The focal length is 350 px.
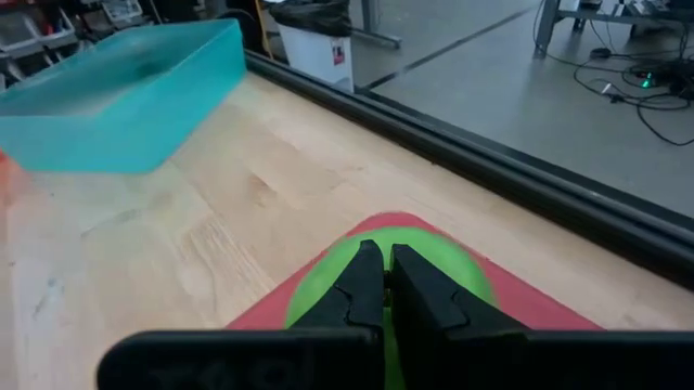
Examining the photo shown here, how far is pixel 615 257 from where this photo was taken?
0.201m

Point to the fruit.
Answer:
(324,283)

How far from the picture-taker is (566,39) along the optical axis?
2481 mm

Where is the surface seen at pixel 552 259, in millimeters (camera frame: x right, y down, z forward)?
(121, 37, 206)

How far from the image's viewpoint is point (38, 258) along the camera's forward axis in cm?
26.3

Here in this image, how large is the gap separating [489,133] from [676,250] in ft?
5.717

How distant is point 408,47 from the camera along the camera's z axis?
2.765m

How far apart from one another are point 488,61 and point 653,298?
2564 millimetres

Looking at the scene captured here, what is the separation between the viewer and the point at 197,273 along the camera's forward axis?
0.233 m

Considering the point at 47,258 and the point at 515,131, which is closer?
the point at 47,258

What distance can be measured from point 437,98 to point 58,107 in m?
2.007

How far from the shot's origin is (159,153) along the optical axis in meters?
0.335

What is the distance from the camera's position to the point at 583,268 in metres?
0.199

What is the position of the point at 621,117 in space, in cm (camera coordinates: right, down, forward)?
(138.8, -40.1, 175.1)

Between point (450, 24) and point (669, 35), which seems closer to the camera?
point (669, 35)

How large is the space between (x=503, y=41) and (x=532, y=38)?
8.35 inches

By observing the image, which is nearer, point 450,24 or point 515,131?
point 515,131

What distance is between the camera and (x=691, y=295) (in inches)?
7.05
